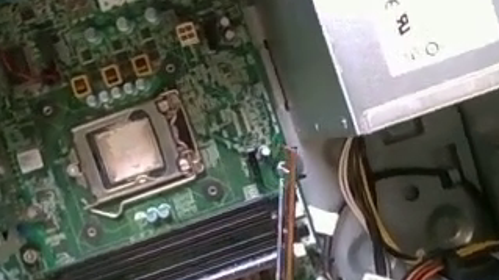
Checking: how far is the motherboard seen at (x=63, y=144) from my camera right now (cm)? Around 36 centimetres.
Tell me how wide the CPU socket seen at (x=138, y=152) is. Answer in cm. Around 5 centimetres.
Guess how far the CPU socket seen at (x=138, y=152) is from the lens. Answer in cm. Around 36 centimetres.
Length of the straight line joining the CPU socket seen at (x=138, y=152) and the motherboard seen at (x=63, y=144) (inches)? Around 2 inches.
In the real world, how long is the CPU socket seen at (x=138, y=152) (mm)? Around 71 millimetres.
